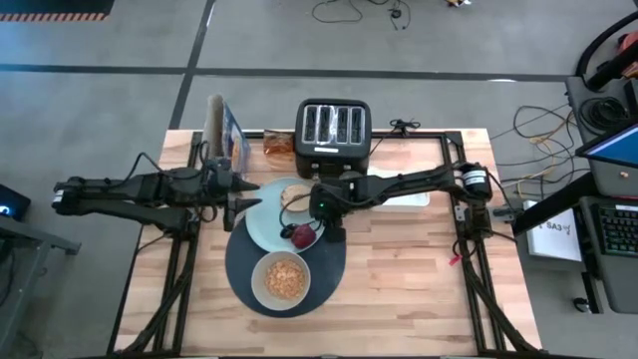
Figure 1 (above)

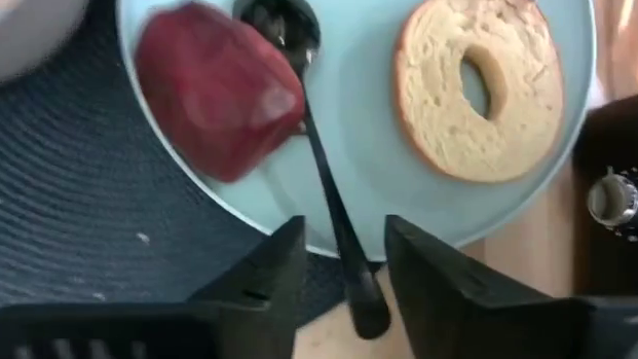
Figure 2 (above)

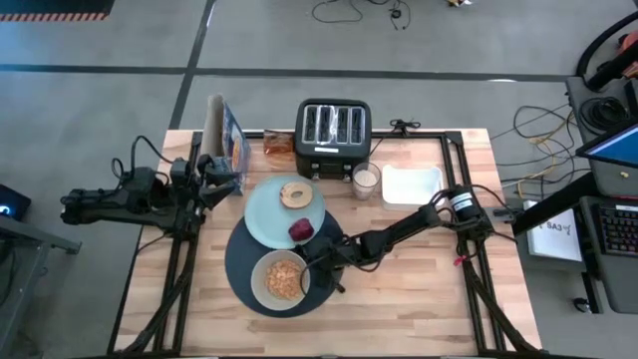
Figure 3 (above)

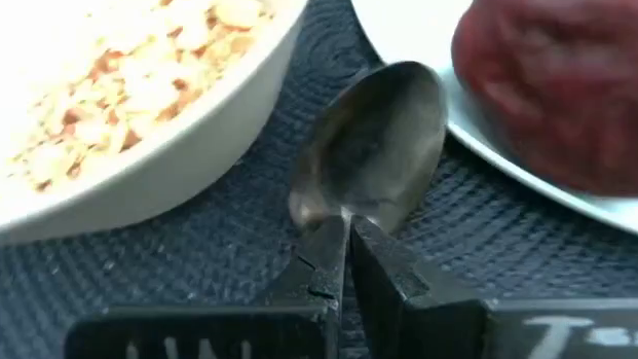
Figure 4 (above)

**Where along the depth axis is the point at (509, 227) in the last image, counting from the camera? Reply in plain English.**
The point at (509, 227) in the last image sits about 11.4 centimetres away.

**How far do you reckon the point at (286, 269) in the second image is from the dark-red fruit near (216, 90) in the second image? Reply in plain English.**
Just about 8.3 centimetres.

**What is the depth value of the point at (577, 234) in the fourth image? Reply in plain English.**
I'd estimate 11.2 centimetres.

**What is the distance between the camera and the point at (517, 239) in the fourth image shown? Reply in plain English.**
11.3 centimetres from the camera.

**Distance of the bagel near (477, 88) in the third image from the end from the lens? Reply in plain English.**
Somewhere near 18.6 centimetres.

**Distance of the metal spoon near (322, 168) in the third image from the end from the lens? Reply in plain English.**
Estimated at 17.3 centimetres.

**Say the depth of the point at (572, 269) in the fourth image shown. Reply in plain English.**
That's 10.7 centimetres.

